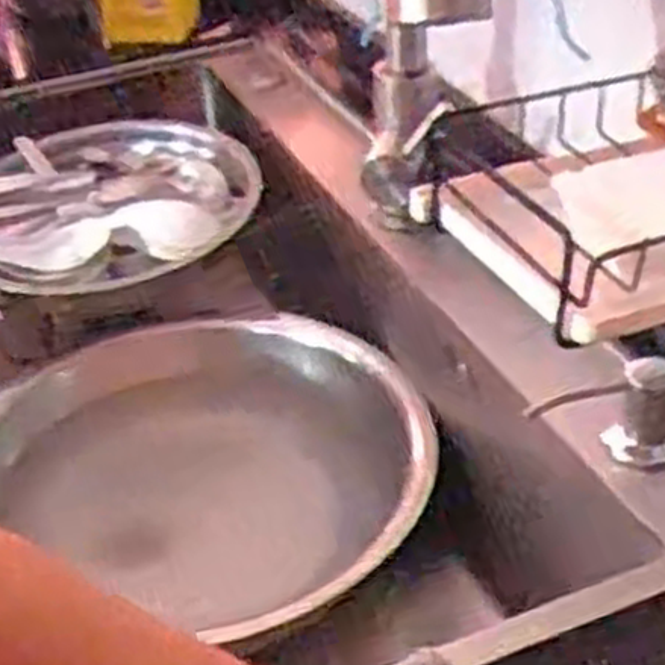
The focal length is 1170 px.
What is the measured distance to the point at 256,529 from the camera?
101.9cm

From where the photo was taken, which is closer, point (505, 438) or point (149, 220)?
point (505, 438)

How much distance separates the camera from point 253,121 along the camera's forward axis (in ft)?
3.724

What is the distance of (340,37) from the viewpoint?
1227 mm

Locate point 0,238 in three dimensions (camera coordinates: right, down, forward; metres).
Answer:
(-0.274, -0.077, 0.969)

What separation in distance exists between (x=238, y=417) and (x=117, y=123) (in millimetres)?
331

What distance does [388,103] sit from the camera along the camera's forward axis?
2.969 ft

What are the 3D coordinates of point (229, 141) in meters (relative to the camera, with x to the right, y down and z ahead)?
(-0.096, -0.178, 1.096)

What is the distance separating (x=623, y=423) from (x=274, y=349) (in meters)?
0.371

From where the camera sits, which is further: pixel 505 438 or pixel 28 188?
pixel 28 188

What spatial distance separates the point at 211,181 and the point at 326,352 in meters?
0.231

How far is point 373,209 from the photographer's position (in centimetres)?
86.8

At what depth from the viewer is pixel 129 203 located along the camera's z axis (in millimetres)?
982

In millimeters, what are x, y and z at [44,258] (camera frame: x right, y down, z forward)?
(-232, -60, 947)

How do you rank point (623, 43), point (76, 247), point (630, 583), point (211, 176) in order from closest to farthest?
point (630, 583) → point (623, 43) → point (76, 247) → point (211, 176)

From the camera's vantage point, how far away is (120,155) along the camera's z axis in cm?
104.4

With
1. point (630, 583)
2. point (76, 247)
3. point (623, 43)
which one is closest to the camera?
point (630, 583)

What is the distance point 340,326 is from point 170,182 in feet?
0.658

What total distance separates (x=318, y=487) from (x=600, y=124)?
496mm

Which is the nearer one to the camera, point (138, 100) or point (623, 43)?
point (623, 43)

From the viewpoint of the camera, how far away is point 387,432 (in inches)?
38.02

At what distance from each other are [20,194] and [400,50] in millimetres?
366

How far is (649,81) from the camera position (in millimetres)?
581
